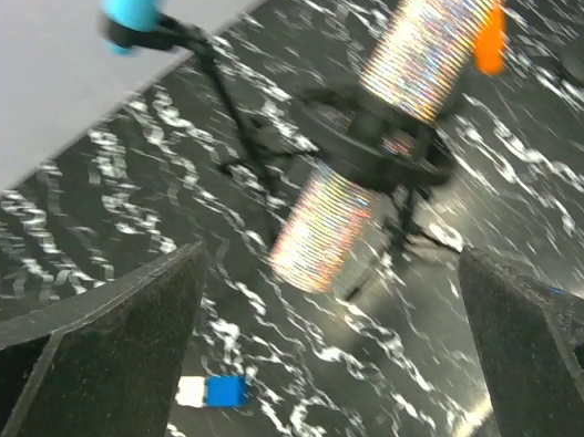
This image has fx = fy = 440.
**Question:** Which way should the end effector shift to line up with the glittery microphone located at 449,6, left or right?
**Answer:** Going by the photo, right.

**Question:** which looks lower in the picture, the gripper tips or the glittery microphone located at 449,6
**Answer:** The gripper tips are lower in the picture.

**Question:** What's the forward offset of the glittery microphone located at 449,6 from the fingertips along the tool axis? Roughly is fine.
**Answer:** I'd say 12 cm.

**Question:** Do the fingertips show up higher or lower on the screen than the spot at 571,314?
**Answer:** In the picture, the fingertips appear higher than the spot at 571,314.

